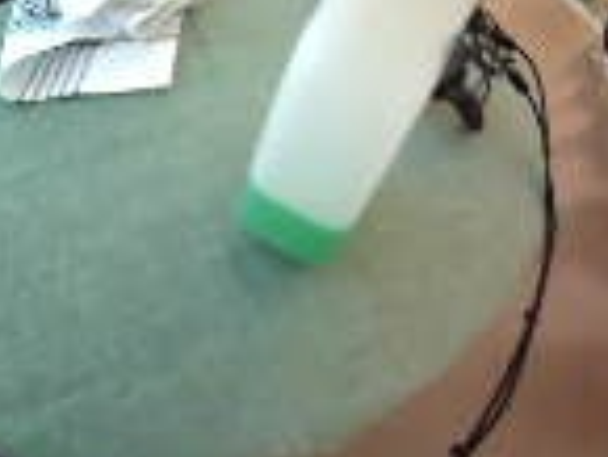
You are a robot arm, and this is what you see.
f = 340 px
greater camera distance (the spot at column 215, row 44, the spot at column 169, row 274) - The spot at column 215, row 44
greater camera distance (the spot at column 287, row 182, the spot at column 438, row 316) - The spot at column 438, row 316
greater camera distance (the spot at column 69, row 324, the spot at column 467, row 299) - The spot at column 467, row 299
